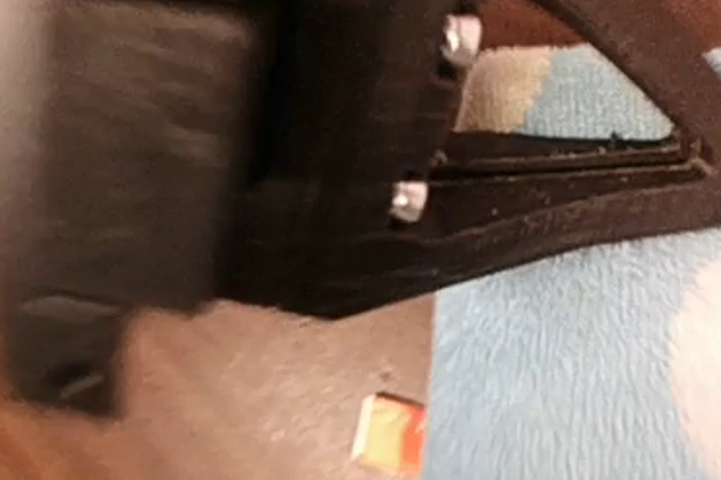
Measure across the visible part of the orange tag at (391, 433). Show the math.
Actual size ≈ 1.8 cm
Edge pixels: (383, 471), (400, 399)
Size in pixels = √((400 - 383)² + (471 - 399)²) = 74 px
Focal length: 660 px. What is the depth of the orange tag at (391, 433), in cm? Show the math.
Distance = focal length · actual size / size in pixels = 660 · 1.8 / 74 = 16.1 cm
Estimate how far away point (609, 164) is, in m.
0.092
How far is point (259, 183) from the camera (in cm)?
7.4
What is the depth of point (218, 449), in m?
0.179
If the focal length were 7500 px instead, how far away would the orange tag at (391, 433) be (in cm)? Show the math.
Distance = focal length · actual size / size in pixels = 7500 · 1.8 / 74 = 182.4 cm
